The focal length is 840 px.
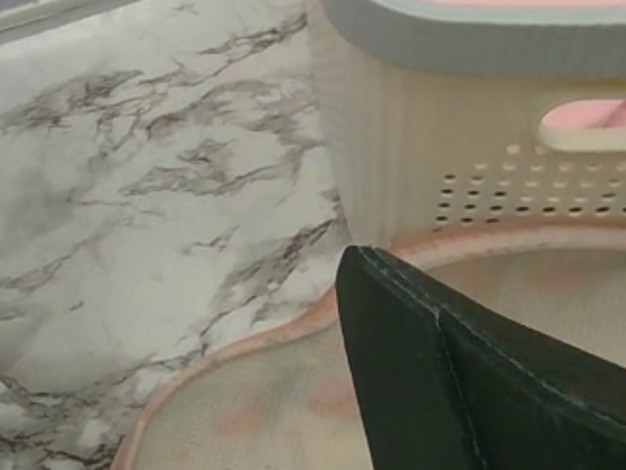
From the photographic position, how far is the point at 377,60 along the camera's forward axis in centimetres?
31.6

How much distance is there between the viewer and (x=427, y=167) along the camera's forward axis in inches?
14.15

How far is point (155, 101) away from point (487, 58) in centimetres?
28.6

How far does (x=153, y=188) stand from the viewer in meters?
0.488

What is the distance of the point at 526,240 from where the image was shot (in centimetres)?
38.8

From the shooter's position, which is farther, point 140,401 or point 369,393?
point 140,401

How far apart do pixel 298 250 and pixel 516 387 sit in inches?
14.72

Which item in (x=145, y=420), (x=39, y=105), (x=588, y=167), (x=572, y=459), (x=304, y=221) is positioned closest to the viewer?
(x=572, y=459)

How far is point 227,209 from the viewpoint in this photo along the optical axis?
479mm

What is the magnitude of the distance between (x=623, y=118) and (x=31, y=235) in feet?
1.010

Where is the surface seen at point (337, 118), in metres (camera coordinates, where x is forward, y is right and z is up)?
(0.411, 0.010, 0.056)

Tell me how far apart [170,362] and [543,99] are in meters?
0.219

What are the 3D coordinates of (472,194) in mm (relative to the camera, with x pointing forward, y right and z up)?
(372, 64, 18)

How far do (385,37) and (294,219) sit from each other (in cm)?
19.5

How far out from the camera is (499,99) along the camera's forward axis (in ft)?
1.035

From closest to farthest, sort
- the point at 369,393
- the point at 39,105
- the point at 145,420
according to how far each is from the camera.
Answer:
the point at 369,393, the point at 145,420, the point at 39,105

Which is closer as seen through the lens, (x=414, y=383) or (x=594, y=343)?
(x=414, y=383)

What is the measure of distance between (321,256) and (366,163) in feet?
0.303

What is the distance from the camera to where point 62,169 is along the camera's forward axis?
49.8 cm

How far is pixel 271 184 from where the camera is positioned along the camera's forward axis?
1.607 ft

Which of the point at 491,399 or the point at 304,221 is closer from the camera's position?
the point at 491,399

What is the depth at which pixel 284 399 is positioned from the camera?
41.6cm

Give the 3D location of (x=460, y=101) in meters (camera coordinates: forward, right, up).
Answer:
(0.319, 0.052, 0.049)
